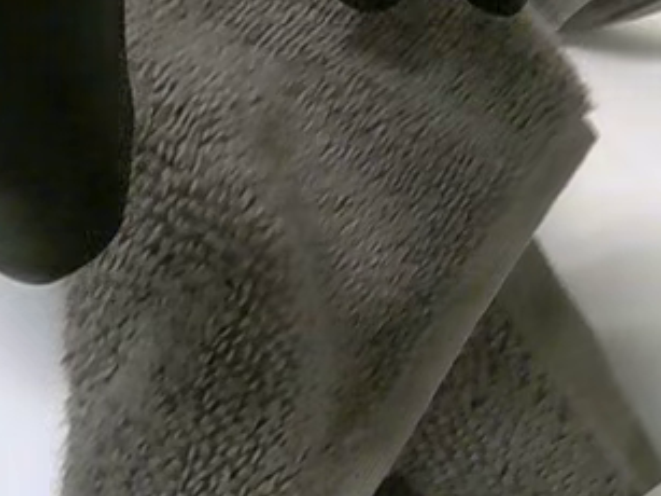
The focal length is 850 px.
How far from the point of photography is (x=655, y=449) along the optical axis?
20.6 cm

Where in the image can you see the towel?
(289, 283)

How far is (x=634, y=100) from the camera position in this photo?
0.316 meters

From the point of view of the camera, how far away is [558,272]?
0.804 ft

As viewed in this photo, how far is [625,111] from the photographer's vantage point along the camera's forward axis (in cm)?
31.0

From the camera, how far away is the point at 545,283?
0.790 ft

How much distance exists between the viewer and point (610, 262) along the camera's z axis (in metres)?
0.252

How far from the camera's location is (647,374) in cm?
22.3
